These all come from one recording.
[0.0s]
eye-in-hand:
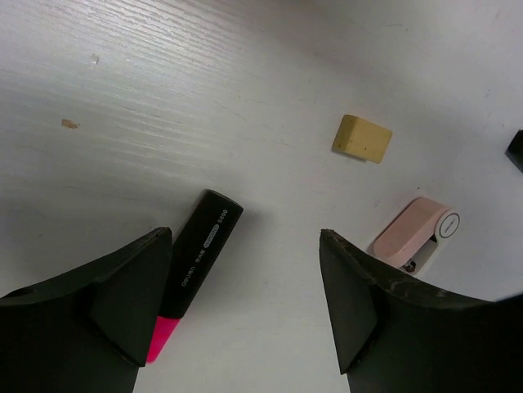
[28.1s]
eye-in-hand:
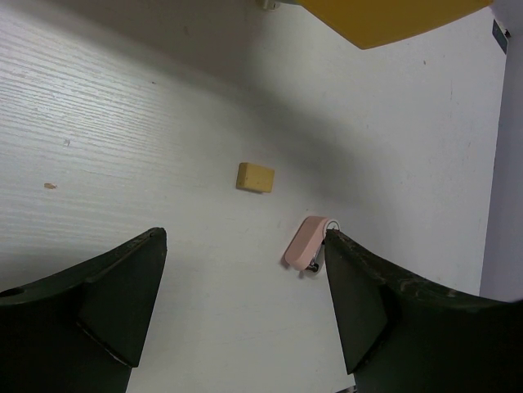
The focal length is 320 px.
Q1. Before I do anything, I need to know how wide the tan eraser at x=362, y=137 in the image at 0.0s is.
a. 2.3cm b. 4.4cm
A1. a

